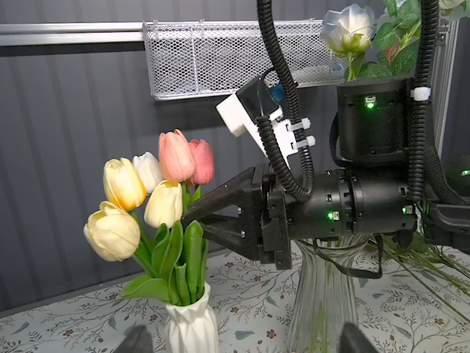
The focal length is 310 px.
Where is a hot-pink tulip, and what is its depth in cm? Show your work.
Pixel: (201, 150)
Endpoints: (201, 140), (202, 184)
Apparent span = √((202 − 201)² + (184 − 140)²) = 44 px
True span ≈ 4.0 cm
Depth = focal length × true span / apparent span = 310 × 4.0 / 44 = 28.2 cm
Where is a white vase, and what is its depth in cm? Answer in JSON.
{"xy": [191, 327], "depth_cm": 33.1}
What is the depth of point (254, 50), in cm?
56.3
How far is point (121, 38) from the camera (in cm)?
53.6
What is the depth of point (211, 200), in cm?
27.8
